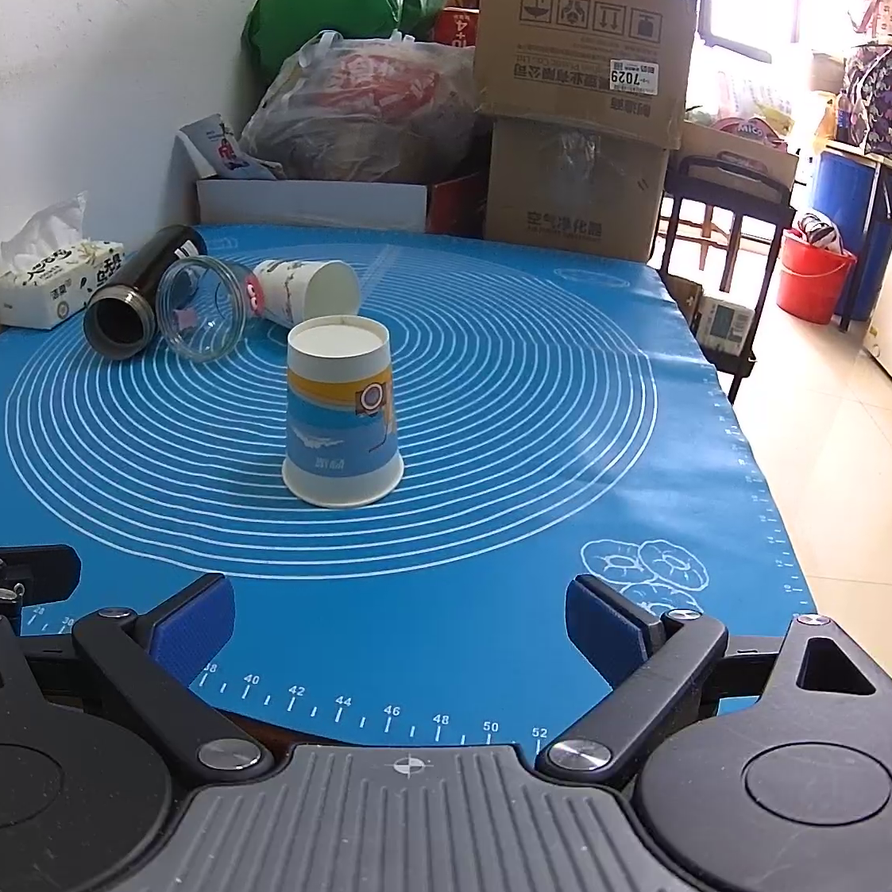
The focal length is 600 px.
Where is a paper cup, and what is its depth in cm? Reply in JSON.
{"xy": [342, 458], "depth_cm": 30.6}
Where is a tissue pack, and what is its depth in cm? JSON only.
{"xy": [38, 297], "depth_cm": 48.2}
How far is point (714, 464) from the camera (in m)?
0.366
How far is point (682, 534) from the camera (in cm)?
30.9
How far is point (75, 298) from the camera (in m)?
0.526
